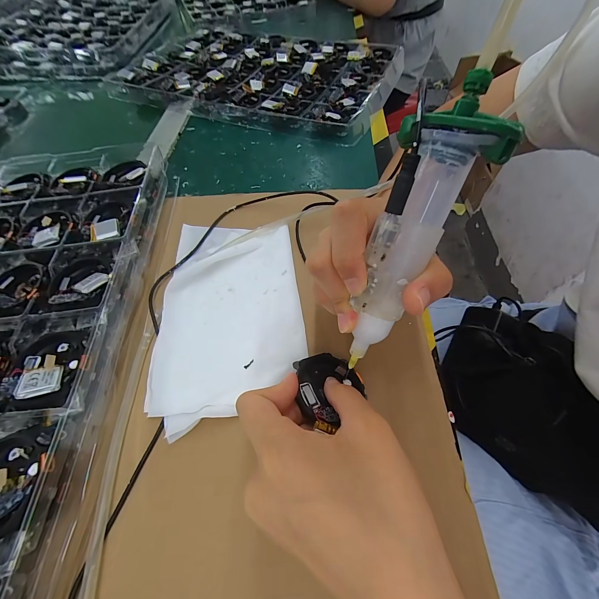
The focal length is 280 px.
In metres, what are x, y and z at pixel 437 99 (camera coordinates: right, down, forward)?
(0.923, -1.334, 1.839)

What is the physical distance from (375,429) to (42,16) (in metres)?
1.061

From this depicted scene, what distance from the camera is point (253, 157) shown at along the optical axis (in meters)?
0.369

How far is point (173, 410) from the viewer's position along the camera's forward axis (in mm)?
192

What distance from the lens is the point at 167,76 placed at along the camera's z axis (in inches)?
18.16

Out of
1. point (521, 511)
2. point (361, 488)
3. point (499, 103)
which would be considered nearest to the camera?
point (361, 488)

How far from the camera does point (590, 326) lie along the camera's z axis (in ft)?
0.700

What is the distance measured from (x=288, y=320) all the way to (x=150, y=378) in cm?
11.2

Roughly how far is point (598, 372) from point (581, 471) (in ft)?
0.304

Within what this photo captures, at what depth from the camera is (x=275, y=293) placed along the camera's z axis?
0.796 ft

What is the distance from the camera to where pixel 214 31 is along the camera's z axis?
0.585 meters

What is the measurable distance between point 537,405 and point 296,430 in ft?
0.889

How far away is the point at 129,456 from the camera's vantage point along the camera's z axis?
0.181m

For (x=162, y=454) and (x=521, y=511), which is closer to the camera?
(x=162, y=454)

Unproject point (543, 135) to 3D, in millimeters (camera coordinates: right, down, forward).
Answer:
(203, -137, 229)

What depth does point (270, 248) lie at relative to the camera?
0.268 metres

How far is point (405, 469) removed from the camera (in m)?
0.123

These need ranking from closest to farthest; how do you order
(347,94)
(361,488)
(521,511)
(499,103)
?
1. (361,488)
2. (521,511)
3. (499,103)
4. (347,94)

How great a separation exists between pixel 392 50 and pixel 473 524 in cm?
66.5

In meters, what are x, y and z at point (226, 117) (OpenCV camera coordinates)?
(-0.109, -0.272, 0.411)

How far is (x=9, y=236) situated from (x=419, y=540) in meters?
0.383

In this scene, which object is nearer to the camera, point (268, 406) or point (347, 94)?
point (268, 406)

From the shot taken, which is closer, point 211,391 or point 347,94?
point 211,391
